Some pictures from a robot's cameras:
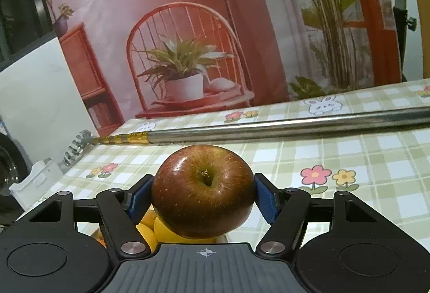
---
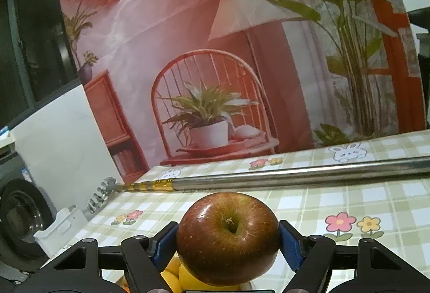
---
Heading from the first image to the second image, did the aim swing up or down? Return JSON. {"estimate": "up"}
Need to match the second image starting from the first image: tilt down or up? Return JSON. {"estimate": "up"}
